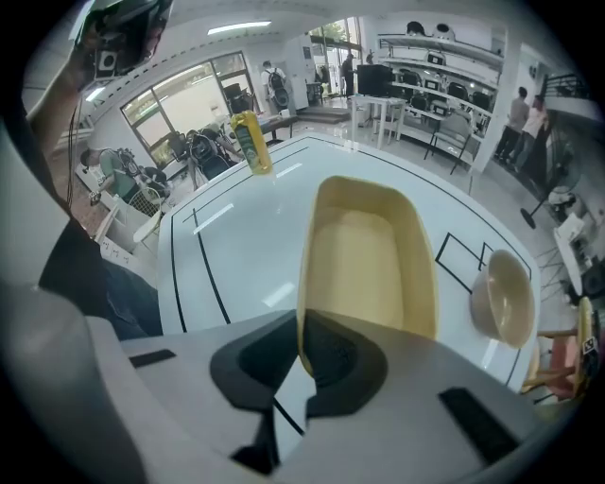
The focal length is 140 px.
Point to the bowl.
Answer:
(505,297)

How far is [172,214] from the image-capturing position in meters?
0.326

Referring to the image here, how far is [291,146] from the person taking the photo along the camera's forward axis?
405mm

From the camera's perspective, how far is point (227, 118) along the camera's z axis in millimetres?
3033

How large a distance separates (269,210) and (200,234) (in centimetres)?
15.0

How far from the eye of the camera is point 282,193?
272mm

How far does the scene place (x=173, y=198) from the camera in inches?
88.68

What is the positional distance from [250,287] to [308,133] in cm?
53.8

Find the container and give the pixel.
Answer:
[370,255]

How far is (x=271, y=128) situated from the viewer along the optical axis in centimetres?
123.1

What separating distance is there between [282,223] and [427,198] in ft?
0.873

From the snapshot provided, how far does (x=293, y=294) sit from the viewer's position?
163 mm

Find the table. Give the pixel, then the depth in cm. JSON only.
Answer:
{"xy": [236, 235], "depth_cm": 23.0}

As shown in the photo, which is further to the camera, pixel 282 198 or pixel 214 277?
pixel 282 198

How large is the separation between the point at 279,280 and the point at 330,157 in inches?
12.30

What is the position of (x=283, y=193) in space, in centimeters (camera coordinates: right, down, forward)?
(-3.7, -8.9, 27.2)

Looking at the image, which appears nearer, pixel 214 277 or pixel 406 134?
pixel 214 277

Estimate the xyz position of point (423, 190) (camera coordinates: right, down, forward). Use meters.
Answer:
(0.231, -0.092, 0.216)

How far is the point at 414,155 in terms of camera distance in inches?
66.22

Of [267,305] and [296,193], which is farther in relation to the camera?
[296,193]
